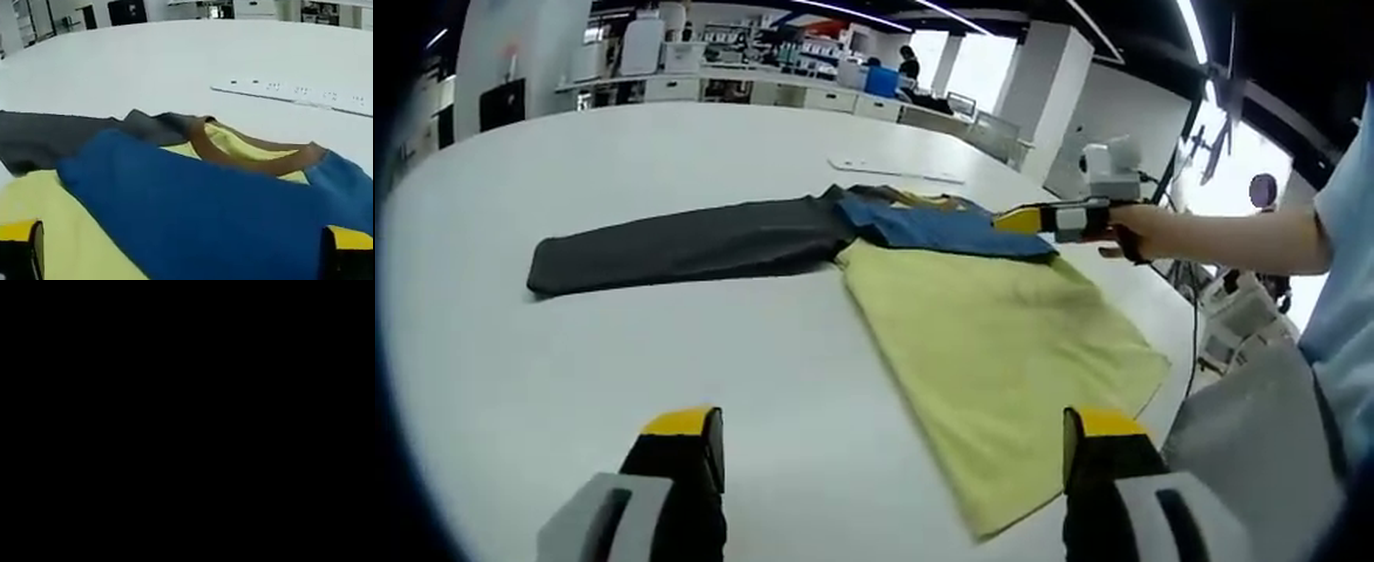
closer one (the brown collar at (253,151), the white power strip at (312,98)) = the brown collar
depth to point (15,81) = 61 centimeters
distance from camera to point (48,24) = 480 centimeters
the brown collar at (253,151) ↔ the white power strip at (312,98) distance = 15 centimeters
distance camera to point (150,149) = 25 centimeters
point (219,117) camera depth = 30 centimeters
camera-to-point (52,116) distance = 36 centimeters
